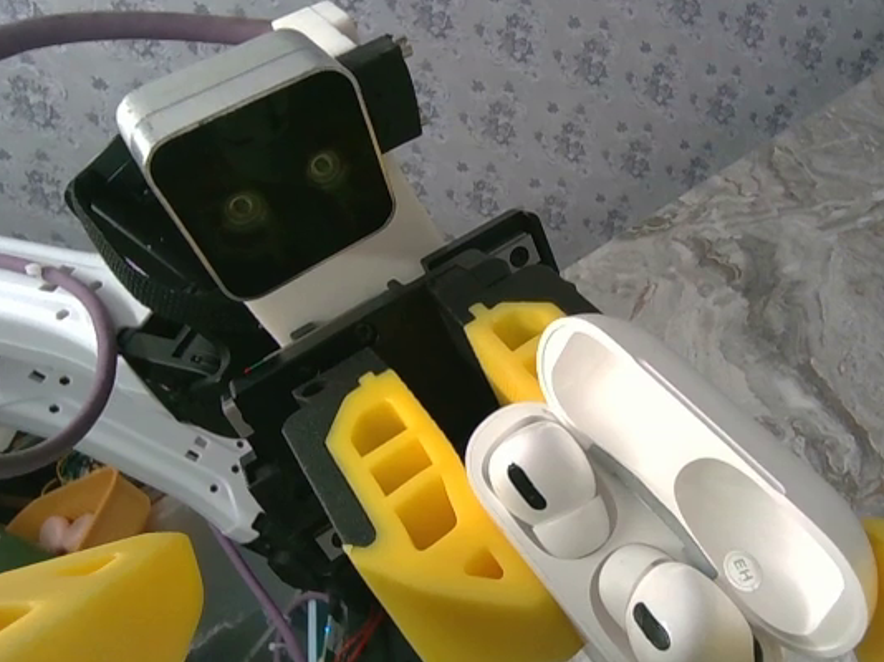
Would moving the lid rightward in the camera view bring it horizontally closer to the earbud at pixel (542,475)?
no
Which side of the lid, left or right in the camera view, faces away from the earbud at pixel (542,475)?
right
